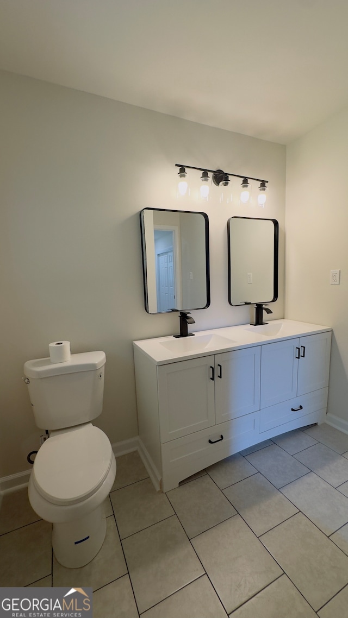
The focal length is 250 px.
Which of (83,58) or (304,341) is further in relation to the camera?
(304,341)

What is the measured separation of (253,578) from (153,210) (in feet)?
6.69

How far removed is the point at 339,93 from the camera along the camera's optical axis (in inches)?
66.1

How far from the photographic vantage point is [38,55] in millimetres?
1293

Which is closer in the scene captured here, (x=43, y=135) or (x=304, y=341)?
(x=43, y=135)

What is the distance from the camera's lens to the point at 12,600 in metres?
0.98

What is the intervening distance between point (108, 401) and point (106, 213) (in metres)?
1.32

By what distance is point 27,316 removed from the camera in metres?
1.52

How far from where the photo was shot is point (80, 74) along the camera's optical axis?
1430 mm

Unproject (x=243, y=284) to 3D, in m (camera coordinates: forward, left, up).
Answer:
(2.19, -0.62, 0.22)

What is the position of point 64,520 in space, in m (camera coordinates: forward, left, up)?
(0.98, 0.43, -0.84)

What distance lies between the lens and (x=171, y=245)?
1.84 metres

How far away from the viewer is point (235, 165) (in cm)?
206

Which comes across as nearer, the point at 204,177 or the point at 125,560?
the point at 125,560

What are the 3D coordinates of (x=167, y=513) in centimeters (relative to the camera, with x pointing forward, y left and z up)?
(138, 4, -114)

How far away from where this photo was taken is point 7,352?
150 cm

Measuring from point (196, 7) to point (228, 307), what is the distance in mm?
1735

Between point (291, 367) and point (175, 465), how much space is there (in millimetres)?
1076

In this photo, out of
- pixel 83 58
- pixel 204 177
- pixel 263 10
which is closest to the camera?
pixel 263 10

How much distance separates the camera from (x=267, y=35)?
1240mm

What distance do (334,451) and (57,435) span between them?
1888 millimetres

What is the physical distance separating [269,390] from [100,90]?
2292mm

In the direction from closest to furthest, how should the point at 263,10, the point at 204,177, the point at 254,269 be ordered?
the point at 263,10 → the point at 204,177 → the point at 254,269
